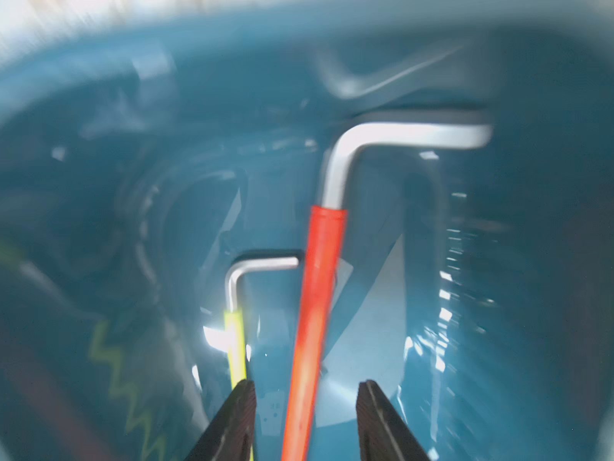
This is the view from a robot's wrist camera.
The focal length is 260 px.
The straight-line distance between the red-sleeved hex key at column 317, row 304 and the point at column 393, row 439 is five centimetres.
A string stretched from the yellow-green-sleeved key at column 236, row 339 to the point at column 329, row 328 would measure five centimetres.
The actual distance between the point at column 330, row 313 and the point at column 393, row 229 is close to five centimetres.
Between the point at column 378, row 427 and the red-sleeved hex key at column 317, row 304, the one more in the foreground is the point at column 378, row 427.
The camera's distance to the yellow-green-sleeved key at column 236, row 339 comes out to twelve centimetres.
In the real scene, the point at column 471, row 362 and the point at column 423, row 435 are separated by six centimetres, point to point.
Checking the point at column 393, row 439 against the point at column 329, row 328, the one with less depth is the point at column 393, row 439.
In camera coordinates, the point at column 393, row 229 has a depth of twelve centimetres.
